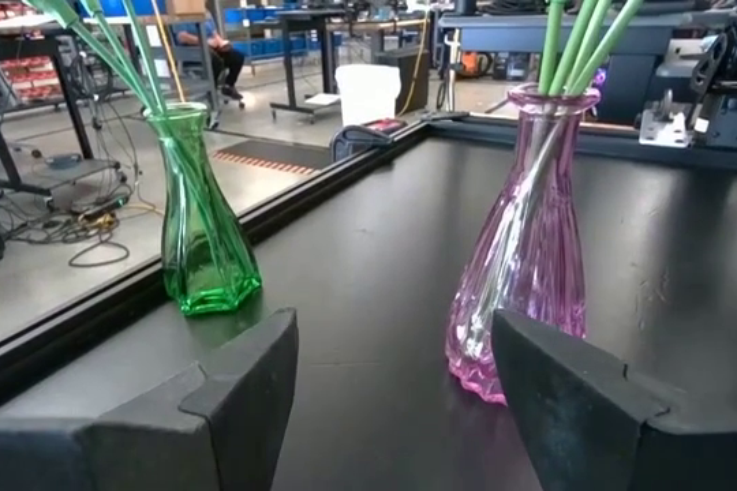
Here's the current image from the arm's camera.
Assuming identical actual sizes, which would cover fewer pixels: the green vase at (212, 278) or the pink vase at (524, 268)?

the green vase

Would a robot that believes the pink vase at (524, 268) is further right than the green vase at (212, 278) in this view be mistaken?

no

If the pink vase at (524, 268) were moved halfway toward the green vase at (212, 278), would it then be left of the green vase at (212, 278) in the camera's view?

no

